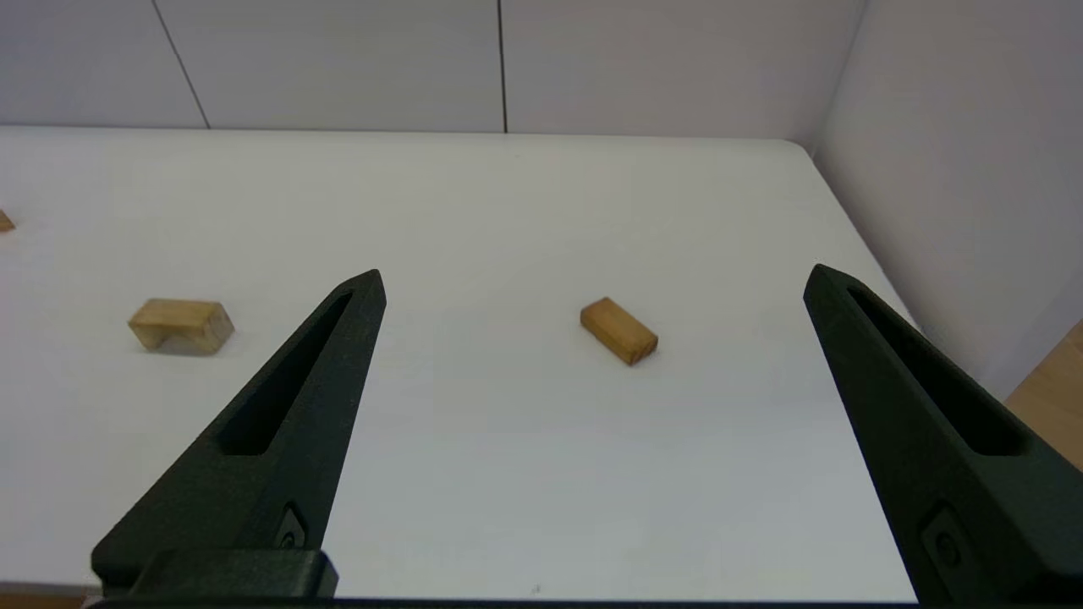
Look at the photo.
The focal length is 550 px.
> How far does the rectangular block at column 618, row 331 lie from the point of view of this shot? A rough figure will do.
roughly 409 mm
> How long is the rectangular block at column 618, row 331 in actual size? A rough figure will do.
roughly 62 mm
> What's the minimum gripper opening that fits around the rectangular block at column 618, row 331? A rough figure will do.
roughly 32 mm
